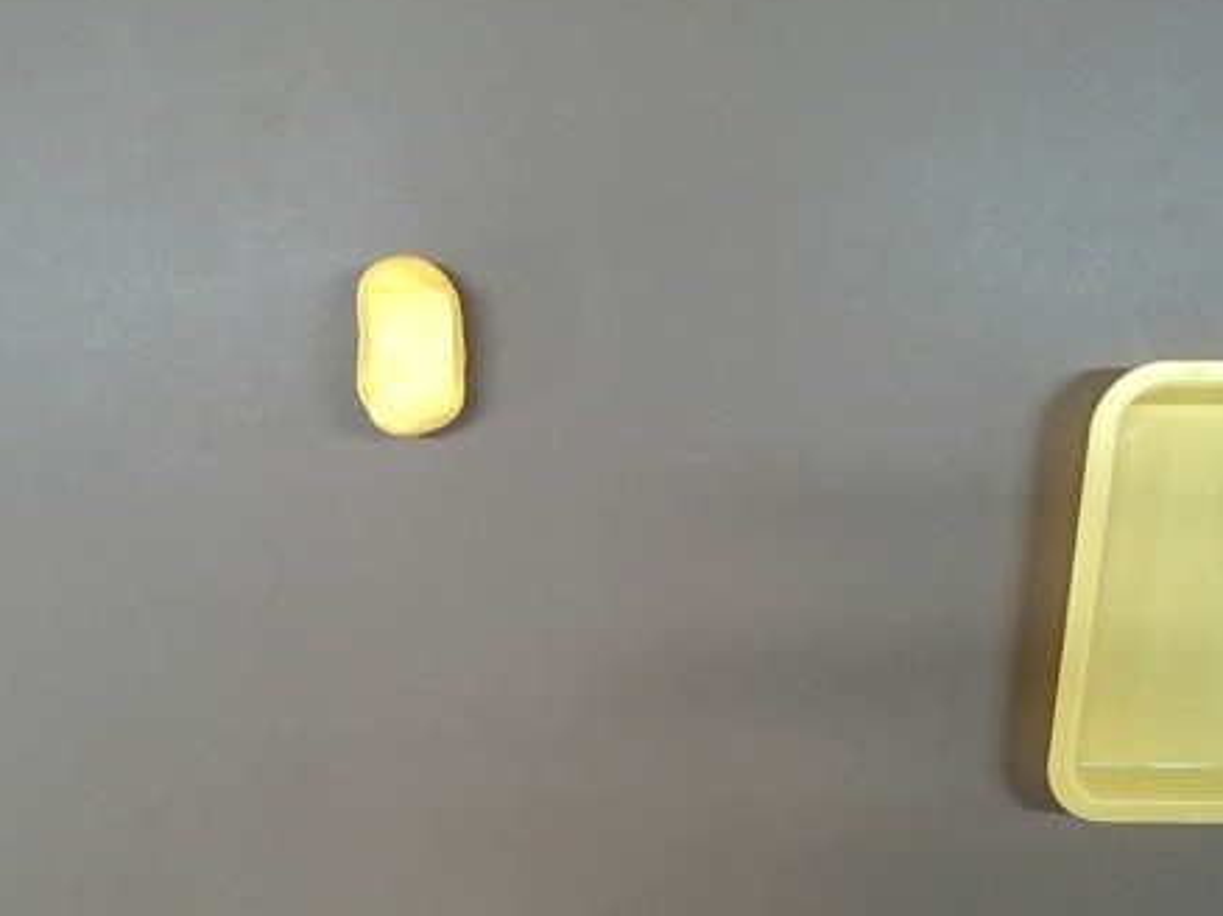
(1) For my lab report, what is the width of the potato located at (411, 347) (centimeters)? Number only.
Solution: 5.8
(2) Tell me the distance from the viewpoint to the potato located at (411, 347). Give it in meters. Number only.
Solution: 0.547
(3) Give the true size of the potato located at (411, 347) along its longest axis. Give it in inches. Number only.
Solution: 3.6
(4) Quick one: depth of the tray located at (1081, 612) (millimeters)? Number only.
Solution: 595
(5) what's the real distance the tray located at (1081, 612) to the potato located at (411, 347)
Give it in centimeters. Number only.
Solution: 39.3
